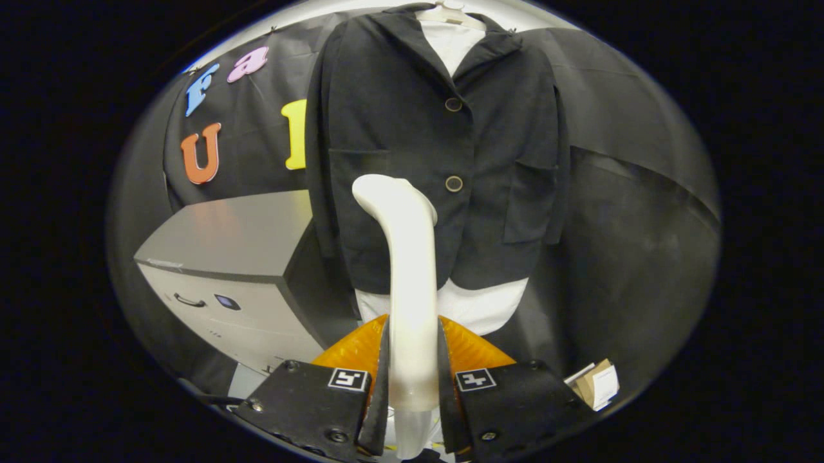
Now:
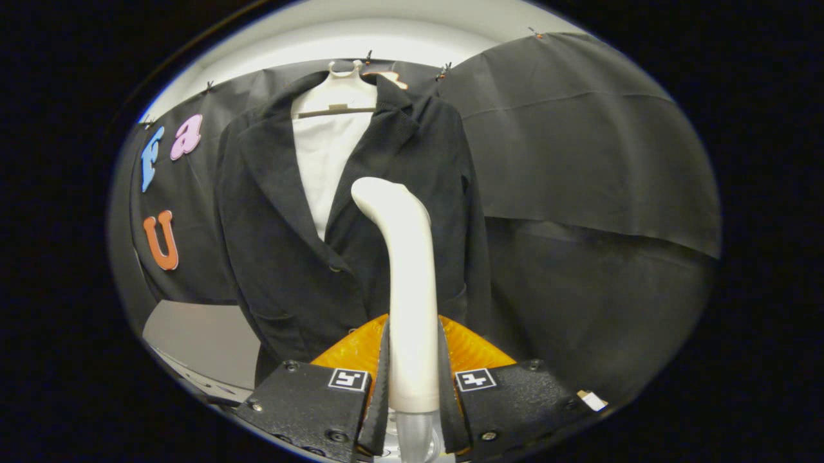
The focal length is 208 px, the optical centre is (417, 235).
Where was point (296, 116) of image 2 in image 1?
[418, 20]
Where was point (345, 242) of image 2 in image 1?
[467, 95]
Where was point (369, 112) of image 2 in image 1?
[482, 30]
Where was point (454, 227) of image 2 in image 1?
[551, 117]
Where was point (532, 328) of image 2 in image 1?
[582, 269]
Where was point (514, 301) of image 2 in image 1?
[570, 235]
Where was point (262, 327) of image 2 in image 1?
[337, 175]
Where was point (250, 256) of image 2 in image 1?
[361, 91]
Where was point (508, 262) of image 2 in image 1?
[571, 194]
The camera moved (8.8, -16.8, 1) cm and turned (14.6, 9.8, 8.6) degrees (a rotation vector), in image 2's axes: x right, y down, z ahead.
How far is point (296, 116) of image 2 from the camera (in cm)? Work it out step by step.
Match in image 1: (418, 20)
Lens distortion: too large to triangulate
Estimated depth ≈ 21.1 cm
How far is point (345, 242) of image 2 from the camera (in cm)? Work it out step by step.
Match in image 1: (467, 95)
Lens distortion: too large to triangulate
Estimated depth ≈ 25.0 cm
